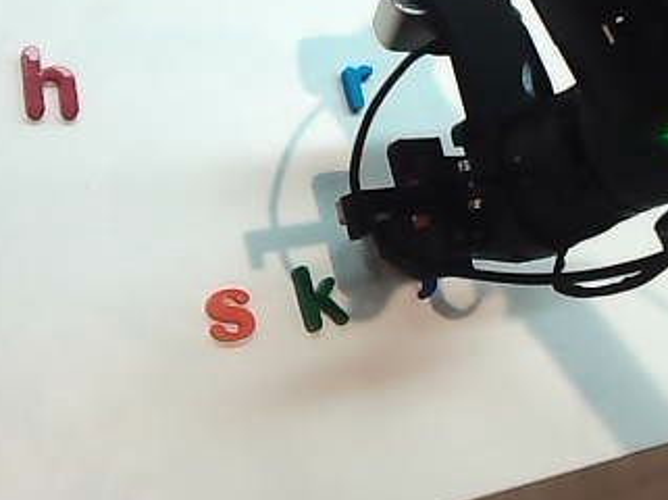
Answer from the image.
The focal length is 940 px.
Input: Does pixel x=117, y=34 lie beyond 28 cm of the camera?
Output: yep
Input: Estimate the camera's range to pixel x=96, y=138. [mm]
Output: Pixel x=96, y=138 sits about 437 mm away.
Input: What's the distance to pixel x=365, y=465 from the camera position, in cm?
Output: Roughly 44.6 cm.
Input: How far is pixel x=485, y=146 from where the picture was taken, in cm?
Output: Roughly 37.4 cm.
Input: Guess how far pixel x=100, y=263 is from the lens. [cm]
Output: Depth: 42.4 cm.
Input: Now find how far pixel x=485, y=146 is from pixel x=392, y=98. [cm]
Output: Just about 13.7 cm.
